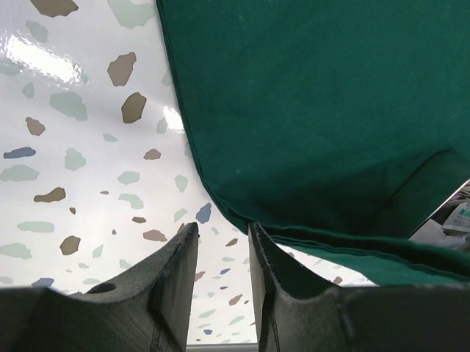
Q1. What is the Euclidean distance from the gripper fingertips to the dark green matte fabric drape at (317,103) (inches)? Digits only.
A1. 4.6

